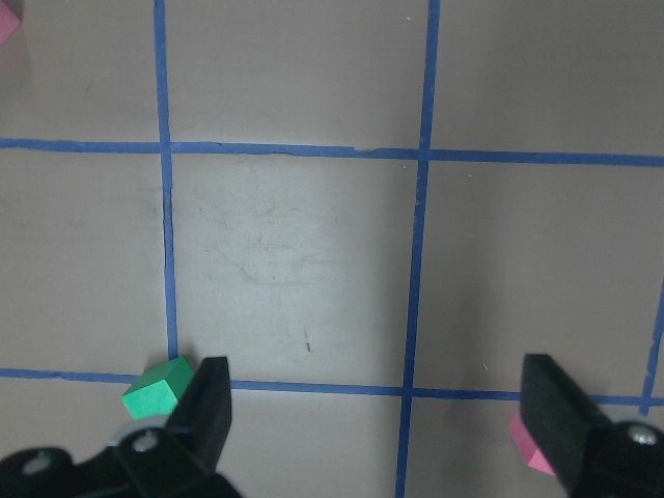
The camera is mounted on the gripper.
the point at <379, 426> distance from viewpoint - 48.6 cm
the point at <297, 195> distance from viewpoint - 45.3 cm
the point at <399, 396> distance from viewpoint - 48.1 cm
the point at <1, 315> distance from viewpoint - 48.1 cm
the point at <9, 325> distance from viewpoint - 48.3 cm
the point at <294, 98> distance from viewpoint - 43.9 cm
